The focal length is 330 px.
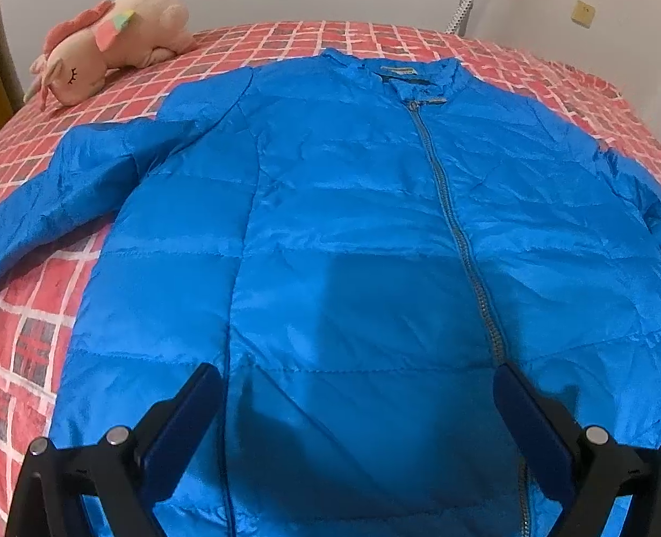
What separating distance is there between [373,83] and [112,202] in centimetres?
26.8

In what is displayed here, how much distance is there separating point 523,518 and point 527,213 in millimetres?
191

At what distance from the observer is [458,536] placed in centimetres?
9.1

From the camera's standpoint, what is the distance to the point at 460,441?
114 millimetres

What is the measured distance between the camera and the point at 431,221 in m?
0.19

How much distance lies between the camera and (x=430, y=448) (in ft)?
0.37

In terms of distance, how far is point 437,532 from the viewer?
92 mm

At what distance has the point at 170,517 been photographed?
0.314 ft

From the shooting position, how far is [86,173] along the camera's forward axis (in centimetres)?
18.3

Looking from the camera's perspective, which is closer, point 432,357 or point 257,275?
point 432,357

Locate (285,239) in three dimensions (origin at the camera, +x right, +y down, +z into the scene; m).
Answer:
(-0.024, -0.016, 0.178)

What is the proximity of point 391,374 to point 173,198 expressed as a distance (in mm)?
167

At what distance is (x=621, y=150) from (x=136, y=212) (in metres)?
0.58

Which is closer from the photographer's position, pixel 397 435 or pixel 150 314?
pixel 397 435

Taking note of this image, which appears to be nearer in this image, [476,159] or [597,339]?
[597,339]

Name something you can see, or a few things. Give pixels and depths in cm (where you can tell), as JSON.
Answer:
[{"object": "blue zipped puffer jacket", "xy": [356, 256], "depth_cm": 17.1}, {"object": "red-and-white checked cover", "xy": [7, 343]}, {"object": "pink plush toy", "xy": [109, 57]}]

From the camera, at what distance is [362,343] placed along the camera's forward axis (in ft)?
0.46

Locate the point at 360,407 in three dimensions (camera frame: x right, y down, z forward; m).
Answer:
(0.011, 0.056, 0.124)
